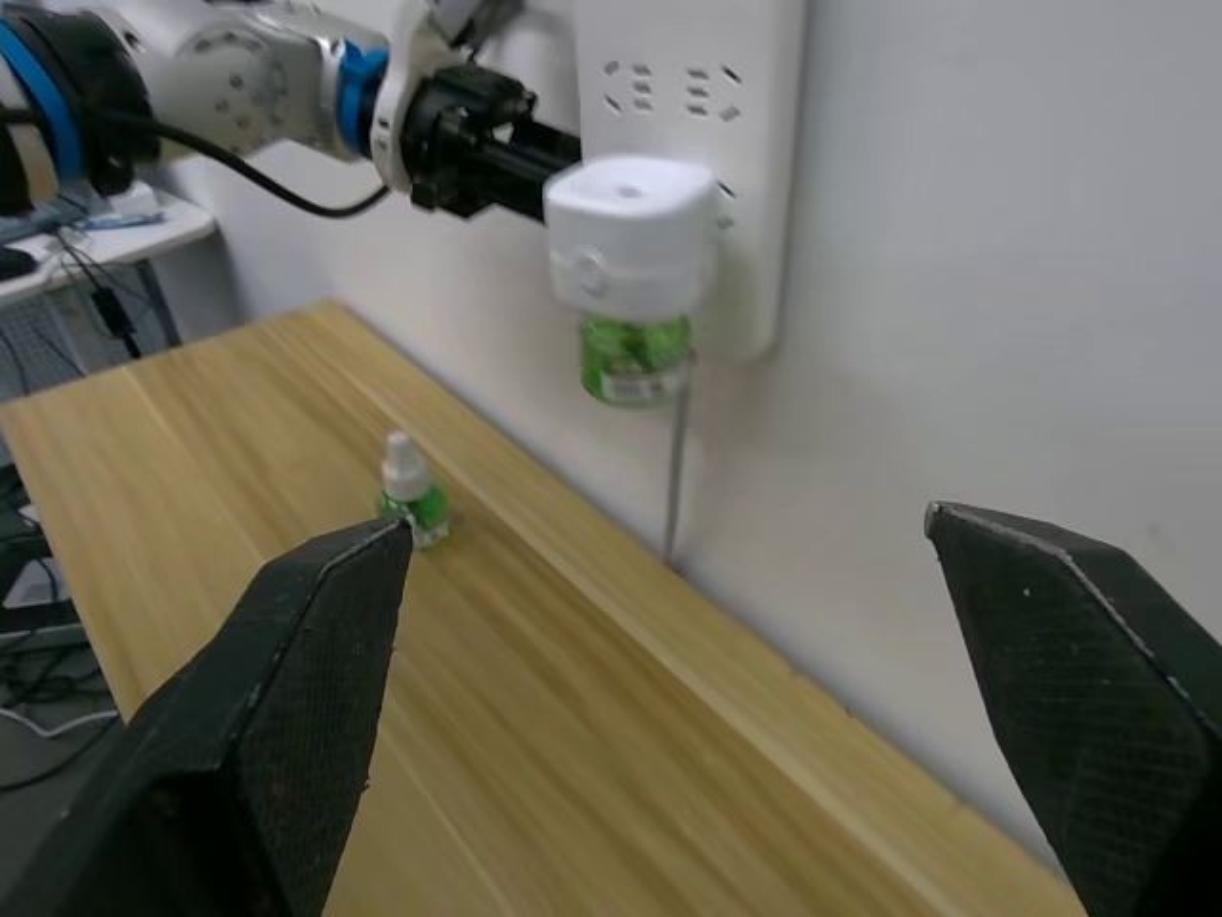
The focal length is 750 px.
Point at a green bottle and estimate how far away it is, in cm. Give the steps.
Location: (413, 495)
Edge pixels: (385, 457), (435, 543)
Apparent size = sqrt((435 - 385)^2 + (543 - 457)^2) = 99 px
Physical size: about 6.6 cm
Depth = focal length * physical size / apparent size = 750 * 6.6 / 99 = 50.0 cm
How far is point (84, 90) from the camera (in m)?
0.285
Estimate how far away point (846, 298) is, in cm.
30.8
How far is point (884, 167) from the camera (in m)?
0.272
